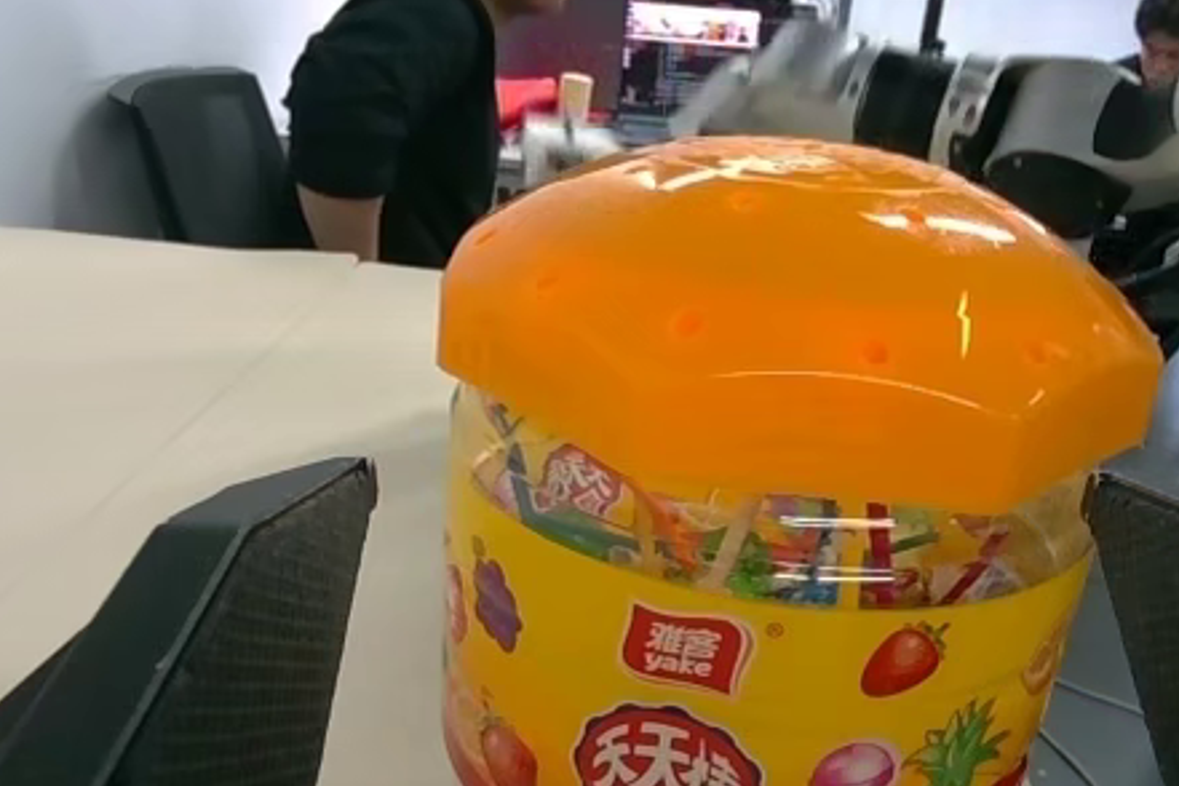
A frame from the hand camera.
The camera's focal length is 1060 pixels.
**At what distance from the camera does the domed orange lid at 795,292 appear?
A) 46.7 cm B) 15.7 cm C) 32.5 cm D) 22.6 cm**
B) 15.7 cm

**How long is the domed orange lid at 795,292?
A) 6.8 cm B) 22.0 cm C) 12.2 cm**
C) 12.2 cm

